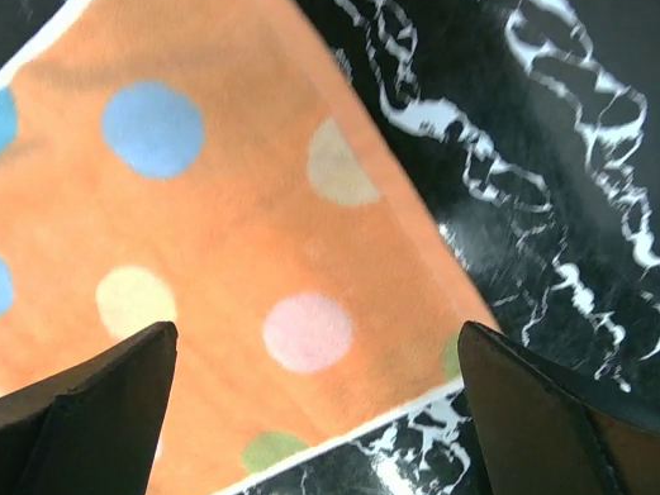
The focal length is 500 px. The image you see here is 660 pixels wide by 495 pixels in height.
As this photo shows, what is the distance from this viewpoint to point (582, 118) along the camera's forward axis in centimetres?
20.8

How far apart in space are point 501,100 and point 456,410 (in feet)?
0.519

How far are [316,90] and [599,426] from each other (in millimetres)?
172

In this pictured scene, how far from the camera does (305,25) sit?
0.670 feet

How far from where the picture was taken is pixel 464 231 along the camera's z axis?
0.229m

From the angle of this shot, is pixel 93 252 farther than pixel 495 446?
Yes

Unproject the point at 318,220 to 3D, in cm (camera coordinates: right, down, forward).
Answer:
(-0.5, -1.2, 23.0)

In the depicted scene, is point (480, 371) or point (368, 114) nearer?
point (480, 371)

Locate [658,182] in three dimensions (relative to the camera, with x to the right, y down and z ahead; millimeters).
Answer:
(141, -28, 214)

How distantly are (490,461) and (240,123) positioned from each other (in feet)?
0.541

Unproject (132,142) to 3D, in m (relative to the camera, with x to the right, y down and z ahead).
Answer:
(-0.090, -0.048, 0.225)

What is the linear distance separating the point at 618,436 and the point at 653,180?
7.16 inches

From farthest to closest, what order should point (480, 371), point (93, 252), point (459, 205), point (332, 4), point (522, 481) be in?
1. point (93, 252)
2. point (459, 205)
3. point (332, 4)
4. point (480, 371)
5. point (522, 481)

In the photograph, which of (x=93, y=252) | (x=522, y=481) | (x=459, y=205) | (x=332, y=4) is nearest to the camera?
(x=522, y=481)

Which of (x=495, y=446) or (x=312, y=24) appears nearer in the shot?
(x=495, y=446)

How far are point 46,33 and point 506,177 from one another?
20.8 cm

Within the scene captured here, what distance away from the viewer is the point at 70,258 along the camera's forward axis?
24.8cm

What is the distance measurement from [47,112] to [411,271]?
183 millimetres

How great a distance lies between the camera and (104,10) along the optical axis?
208mm

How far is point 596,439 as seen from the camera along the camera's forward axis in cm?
7.6

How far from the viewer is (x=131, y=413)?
0.367 ft

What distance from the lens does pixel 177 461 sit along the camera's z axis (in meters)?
0.289

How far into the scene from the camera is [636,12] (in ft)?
0.634
